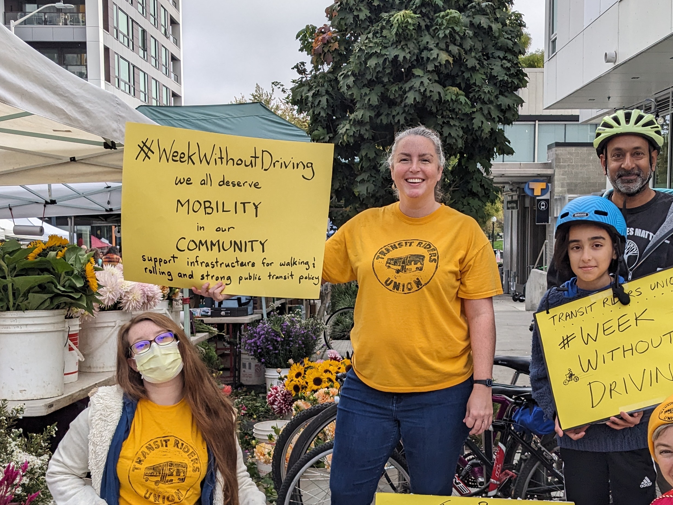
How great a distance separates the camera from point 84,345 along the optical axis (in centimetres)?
439

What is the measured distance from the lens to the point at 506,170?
24984 millimetres

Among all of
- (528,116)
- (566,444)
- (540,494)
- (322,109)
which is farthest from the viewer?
(528,116)

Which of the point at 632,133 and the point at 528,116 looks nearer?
the point at 632,133

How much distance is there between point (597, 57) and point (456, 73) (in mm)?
3754

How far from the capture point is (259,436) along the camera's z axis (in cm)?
537

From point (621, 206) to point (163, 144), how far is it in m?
1.81

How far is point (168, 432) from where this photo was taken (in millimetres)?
2638

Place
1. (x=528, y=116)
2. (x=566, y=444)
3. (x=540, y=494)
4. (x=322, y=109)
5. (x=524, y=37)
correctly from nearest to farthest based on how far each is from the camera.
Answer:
(x=566, y=444) → (x=540, y=494) → (x=322, y=109) → (x=528, y=116) → (x=524, y=37)

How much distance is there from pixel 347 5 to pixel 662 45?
16.6ft

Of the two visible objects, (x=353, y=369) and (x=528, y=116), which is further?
(x=528, y=116)

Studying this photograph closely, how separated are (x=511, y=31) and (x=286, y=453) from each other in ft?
33.0

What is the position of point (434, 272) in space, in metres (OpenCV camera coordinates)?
(0.37, 0.07, 2.72)

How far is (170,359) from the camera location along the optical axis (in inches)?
103

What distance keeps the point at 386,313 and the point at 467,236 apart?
1.43 feet

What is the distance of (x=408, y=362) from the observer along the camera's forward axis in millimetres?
2709

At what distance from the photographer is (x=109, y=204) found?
11.4 metres

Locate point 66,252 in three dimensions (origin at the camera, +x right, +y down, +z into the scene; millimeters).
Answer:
(-1421, 4, 3974)

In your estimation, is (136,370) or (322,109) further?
(322,109)

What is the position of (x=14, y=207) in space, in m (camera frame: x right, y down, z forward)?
(-4.88, -0.66, 11.52)

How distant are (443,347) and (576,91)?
13758 mm

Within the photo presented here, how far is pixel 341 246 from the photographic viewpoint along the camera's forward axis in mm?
2947

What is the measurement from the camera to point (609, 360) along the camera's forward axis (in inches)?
97.7
